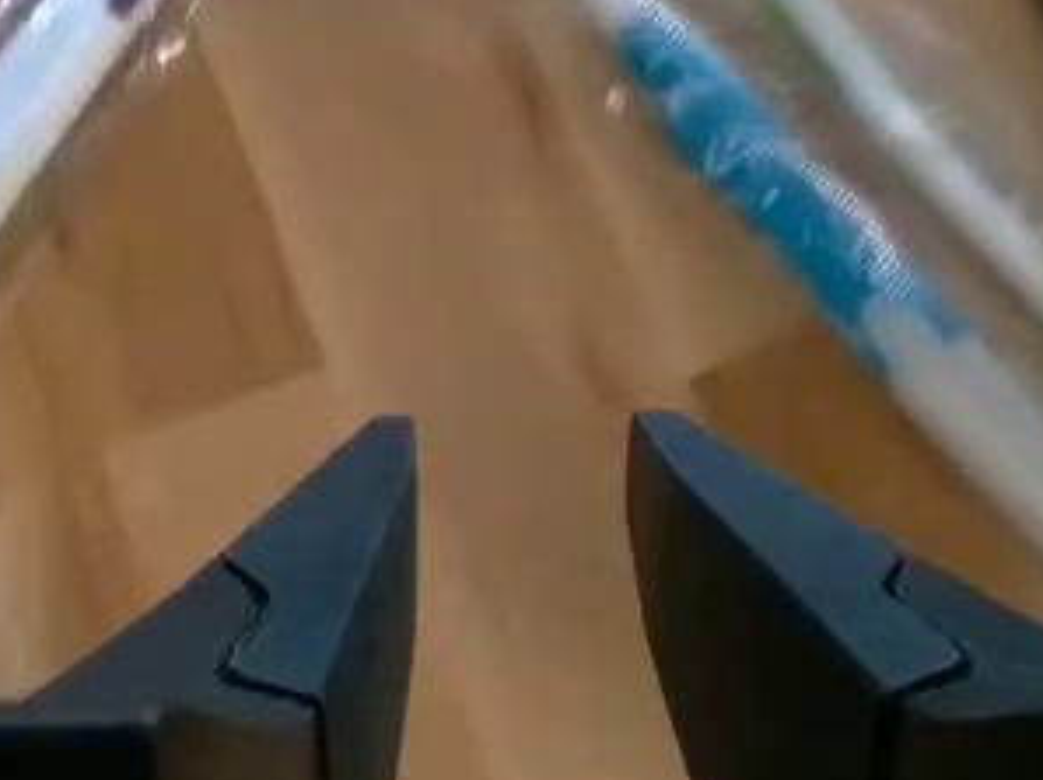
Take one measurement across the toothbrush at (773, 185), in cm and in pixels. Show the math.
Real size ~ 1.3 cm
Edges: (742, 216), (810, 151)
Apparent size = sqrt((810 - 742)**2 + (216 - 151)**2) = 94 px
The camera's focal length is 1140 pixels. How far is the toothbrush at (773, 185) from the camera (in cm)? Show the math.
Depth = focal length * real size / apparent size = 1140 * 1.3 / 94 = 15.8 cm
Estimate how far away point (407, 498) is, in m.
0.09
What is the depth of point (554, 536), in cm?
14.3
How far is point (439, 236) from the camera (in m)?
0.15
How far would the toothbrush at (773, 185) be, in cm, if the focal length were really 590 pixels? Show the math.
Depth = focal length * real size / apparent size = 590 * 1.3 / 94 = 8.2 cm
